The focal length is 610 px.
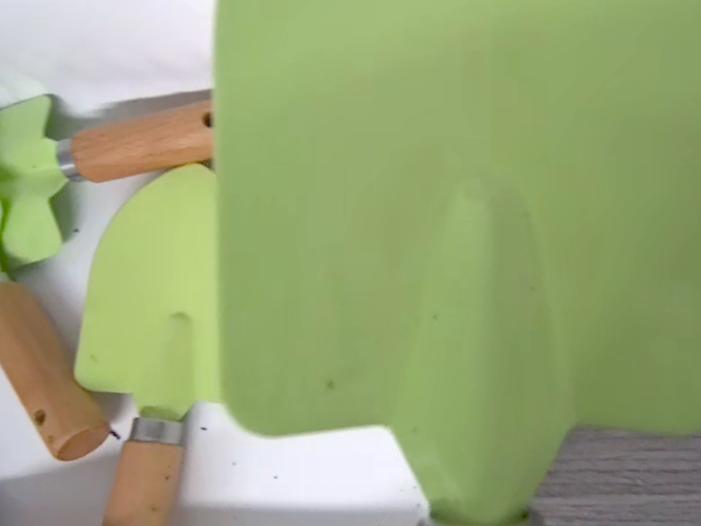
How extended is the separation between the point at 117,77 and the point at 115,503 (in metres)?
0.166

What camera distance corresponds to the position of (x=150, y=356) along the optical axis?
28.3cm

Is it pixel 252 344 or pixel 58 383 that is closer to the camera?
pixel 252 344

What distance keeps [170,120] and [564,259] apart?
0.232 metres

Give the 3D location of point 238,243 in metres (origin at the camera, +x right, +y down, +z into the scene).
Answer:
(-0.014, -0.002, 0.085)

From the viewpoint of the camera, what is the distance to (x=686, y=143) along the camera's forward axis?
0.245 feet

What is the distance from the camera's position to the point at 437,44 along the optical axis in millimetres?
78

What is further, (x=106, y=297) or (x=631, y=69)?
(x=106, y=297)

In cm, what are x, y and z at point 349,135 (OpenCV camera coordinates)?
(0.1, -1.5, 8.1)

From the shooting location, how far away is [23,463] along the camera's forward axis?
31.3 cm

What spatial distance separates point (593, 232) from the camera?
76 millimetres

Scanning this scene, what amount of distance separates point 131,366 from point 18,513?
0.087 meters

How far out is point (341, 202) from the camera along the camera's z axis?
8.2 centimetres

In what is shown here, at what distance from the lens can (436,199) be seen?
0.079m

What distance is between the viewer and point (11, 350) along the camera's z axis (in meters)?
0.291

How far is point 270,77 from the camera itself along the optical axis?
83mm

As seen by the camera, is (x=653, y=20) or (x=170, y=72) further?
(x=170, y=72)

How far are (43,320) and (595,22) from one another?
0.932ft

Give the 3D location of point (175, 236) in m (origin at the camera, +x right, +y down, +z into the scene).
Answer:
(-0.072, -0.010, 0.288)
